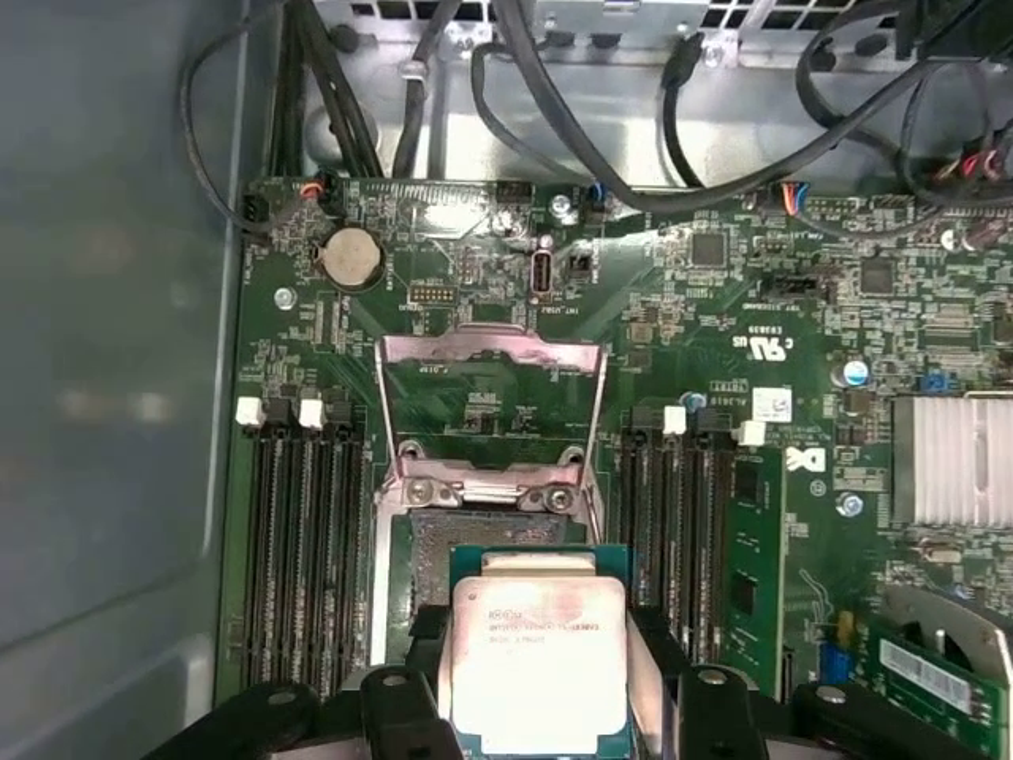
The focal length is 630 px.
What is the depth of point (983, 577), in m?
0.21
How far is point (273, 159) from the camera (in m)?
0.23
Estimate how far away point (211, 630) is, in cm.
21.0
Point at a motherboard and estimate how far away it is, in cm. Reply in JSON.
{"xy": [765, 364], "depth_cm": 21.3}
